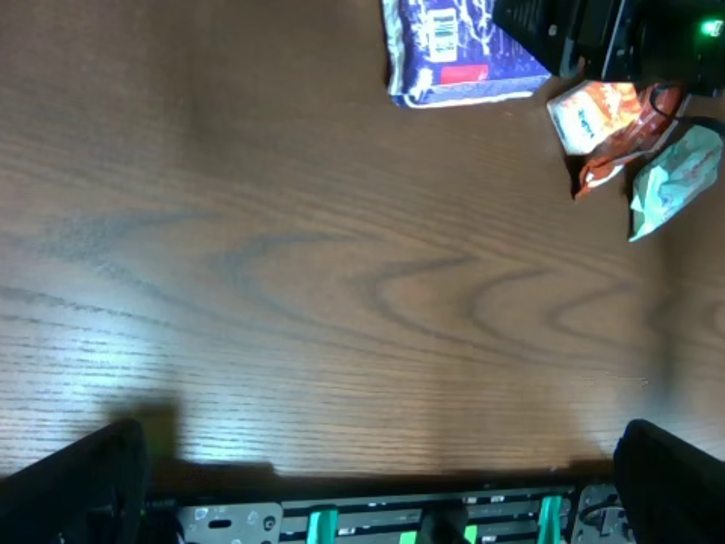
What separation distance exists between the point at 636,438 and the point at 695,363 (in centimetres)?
60.4

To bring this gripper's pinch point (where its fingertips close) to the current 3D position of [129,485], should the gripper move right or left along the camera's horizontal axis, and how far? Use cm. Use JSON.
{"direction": "left", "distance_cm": 4.5}

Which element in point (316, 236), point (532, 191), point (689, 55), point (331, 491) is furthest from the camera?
point (532, 191)

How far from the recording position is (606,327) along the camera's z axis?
1.663 feet

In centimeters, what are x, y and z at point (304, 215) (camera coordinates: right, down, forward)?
(-4.4, -4.2, 37.2)

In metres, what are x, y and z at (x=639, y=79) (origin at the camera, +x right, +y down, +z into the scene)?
(0.165, -0.114, 0.284)

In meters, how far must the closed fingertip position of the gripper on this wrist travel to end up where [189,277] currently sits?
0.282

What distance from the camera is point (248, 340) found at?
1.206 feet

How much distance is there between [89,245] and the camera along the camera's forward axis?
1.053 ft

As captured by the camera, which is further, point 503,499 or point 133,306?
point 503,499

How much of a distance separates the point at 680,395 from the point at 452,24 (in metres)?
0.504

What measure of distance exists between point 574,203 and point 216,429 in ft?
1.246

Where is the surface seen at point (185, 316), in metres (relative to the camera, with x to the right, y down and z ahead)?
(-0.125, 0.031, 0.349)

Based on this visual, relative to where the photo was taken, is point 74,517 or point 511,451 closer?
point 74,517

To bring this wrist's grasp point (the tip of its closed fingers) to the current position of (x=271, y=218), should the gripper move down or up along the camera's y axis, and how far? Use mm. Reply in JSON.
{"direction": "up", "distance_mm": 73}

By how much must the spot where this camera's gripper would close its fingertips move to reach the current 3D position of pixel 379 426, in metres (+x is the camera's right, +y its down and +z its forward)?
(0.013, 0.098, 0.323)

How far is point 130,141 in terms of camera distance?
1.057 ft

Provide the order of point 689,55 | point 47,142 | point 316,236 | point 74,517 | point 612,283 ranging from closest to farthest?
point 74,517 < point 689,55 < point 47,142 < point 316,236 < point 612,283

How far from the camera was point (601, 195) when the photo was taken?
1.584 ft

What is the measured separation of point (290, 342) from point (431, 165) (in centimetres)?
18.3

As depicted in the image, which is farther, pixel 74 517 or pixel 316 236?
pixel 316 236

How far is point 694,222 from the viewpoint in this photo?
541 mm

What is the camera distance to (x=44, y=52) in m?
0.299

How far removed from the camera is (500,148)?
16.96 inches

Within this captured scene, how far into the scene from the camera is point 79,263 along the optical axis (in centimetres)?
32.0

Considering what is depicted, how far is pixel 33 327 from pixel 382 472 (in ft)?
0.943

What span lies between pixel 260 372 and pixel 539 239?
281mm
